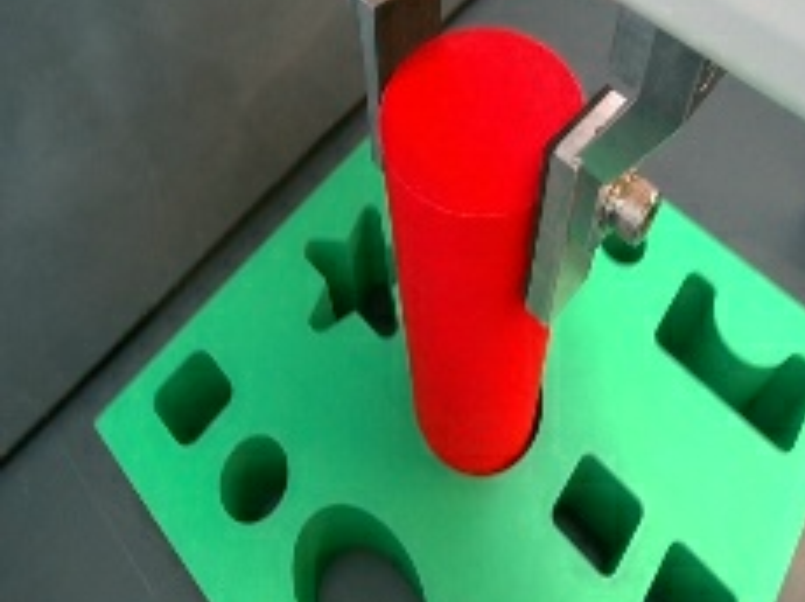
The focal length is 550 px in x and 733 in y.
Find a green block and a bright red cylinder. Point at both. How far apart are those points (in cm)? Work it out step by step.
Green block: at (617, 586), depth ≈ 19.5 cm
Bright red cylinder: at (467, 124), depth ≈ 13.3 cm
Offset across the image ≈ 12.1 cm
Depth offset = 19.5 − 13.3 = 6.2 cm
Distance = √(offset across the image² + depth offset²) = √(12.1² + 6.2²) = 13.6 cm
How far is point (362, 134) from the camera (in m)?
0.353
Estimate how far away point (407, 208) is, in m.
0.130
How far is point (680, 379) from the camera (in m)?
0.228
